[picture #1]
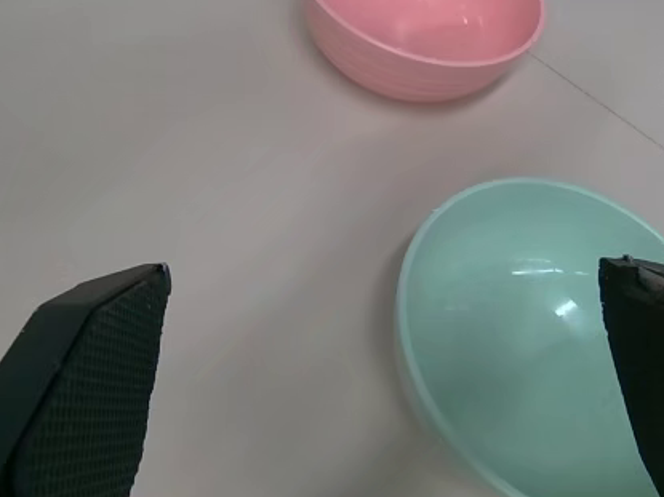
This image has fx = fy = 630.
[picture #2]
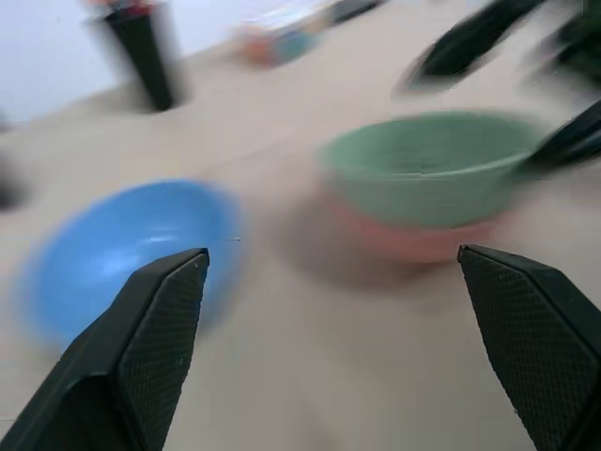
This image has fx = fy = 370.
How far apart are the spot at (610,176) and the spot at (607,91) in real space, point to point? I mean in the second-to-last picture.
0.072m

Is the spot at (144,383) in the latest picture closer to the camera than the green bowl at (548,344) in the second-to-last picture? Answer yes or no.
yes

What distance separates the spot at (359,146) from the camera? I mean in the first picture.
0.326m

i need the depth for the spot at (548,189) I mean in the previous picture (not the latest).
0.270m

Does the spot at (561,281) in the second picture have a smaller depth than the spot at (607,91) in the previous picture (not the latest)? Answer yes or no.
yes

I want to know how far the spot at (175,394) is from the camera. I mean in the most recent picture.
0.074m

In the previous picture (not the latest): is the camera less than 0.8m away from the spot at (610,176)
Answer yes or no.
yes

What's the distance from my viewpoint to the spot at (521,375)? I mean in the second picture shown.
0.074m

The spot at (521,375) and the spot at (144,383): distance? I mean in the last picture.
0.072m

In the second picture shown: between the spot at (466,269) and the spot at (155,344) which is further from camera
the spot at (466,269)

